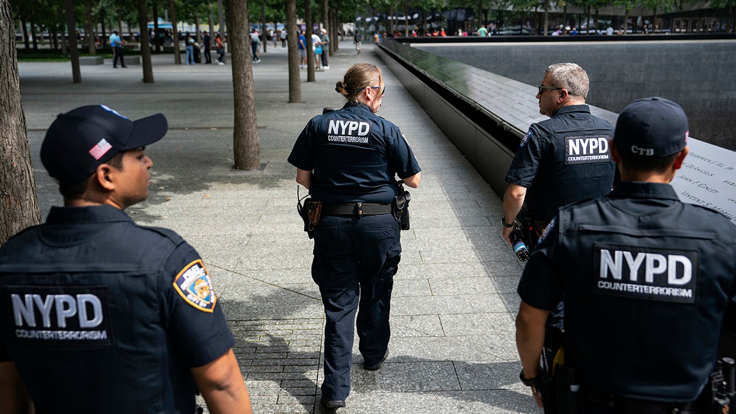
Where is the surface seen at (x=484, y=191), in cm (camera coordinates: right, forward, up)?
(158, 905, 21)

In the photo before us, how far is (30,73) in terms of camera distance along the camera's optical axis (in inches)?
1175

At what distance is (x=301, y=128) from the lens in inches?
551

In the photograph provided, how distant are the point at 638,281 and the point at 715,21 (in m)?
81.2

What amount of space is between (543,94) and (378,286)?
1.49 m

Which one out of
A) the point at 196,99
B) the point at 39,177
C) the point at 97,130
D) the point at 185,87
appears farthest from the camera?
the point at 185,87

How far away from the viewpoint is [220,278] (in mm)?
6070

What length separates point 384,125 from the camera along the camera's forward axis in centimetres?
384

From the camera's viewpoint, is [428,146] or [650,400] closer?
[650,400]

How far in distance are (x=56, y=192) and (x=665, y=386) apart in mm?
8460

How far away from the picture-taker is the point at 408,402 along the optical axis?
157 inches

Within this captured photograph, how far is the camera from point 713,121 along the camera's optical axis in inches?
1147

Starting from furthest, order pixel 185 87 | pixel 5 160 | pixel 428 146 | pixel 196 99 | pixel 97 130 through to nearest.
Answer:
pixel 185 87
pixel 196 99
pixel 428 146
pixel 5 160
pixel 97 130

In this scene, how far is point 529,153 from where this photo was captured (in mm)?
3740

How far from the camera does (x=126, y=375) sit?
1929 millimetres

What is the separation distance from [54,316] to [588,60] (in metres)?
32.0

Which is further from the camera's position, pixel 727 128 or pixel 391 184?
pixel 727 128

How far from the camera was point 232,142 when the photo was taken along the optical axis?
12.6 m

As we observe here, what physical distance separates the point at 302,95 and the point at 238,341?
1587 cm

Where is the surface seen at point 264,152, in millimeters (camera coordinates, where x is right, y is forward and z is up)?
(-1819, 11719, 955)

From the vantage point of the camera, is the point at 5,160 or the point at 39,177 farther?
the point at 39,177

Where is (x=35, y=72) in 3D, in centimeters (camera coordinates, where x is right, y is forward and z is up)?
(-1521, 3061, 614)

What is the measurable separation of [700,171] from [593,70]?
93.0ft
